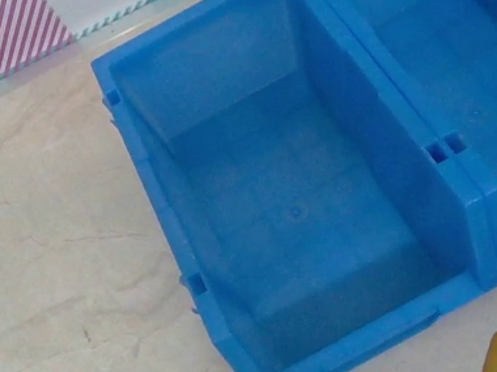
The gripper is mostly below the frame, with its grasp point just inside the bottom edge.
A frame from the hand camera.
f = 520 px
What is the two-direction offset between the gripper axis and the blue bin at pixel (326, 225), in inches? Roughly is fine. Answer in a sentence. The in-plane displacement from the gripper axis to the blue bin at pixel (326, 225) amounts to 3 in to the right and 5 in down.
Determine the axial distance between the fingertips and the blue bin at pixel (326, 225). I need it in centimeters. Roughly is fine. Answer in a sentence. In the gripper's forward direction, the gap from the tips to the blue bin at pixel (326, 225) measures 25 cm.
